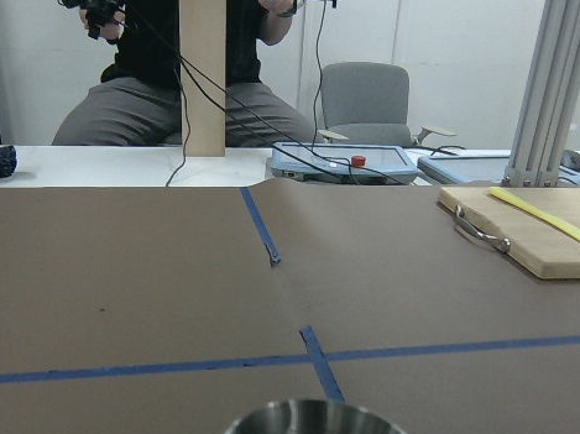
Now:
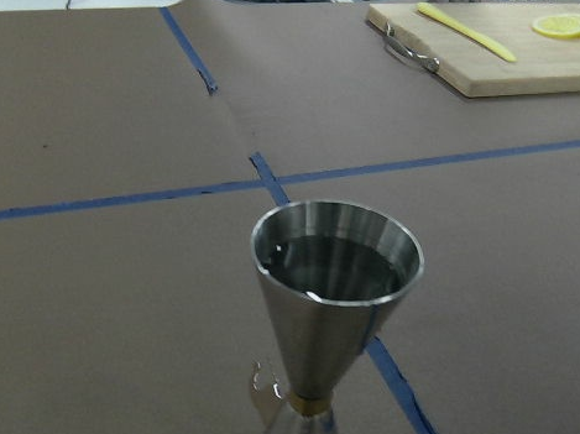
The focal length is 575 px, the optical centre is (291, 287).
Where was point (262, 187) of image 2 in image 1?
[308, 362]
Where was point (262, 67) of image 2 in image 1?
[328, 243]
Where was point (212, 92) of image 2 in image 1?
[274, 264]
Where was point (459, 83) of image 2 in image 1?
[531, 264]
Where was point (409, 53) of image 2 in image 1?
[479, 234]
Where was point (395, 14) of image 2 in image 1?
[466, 196]
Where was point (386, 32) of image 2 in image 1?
[456, 213]
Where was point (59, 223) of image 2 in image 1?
[93, 388]
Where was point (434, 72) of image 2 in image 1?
[505, 252]
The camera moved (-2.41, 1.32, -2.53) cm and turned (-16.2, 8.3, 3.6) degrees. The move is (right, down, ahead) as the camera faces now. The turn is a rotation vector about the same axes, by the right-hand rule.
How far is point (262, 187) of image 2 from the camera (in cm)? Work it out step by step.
In image 1: (308, 362)
Lens distortion: small
Without the rotation = (308, 362) rotated by (16.2, -8.3, -3.6) degrees = (223, 200)
Disparity in x = 223 - 262 = -39 px
Pixels from centre = 223 - 291 = -68 px
Depth = (focal length * move right - pixels from centre * move ahead) / disparity = (575 * (-2.41) - (-68) * (-2.53)) / (-39) = (-1385.75 - 172.04) / (-39) = -1557.79 / (-39) = 39.9 cm
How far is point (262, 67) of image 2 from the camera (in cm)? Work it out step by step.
In image 1: (328, 243)
Lens distortion: small
Without the rotation = (328, 243) rotated by (16.2, -8.3, -3.6) degrees = (235, 71)
Disparity in x = 235 - 262 = -27 px
Pixels from centre = 235 - 291 = -56 px
Depth = (focal length * move right - pixels from centre * move ahead) / disparity = (575 * (-2.41) - (-56) * (-2.53)) / (-27) = (-1385.75 - 141.68) / (-27) = -1527.43 / (-27) = 56.6 cm
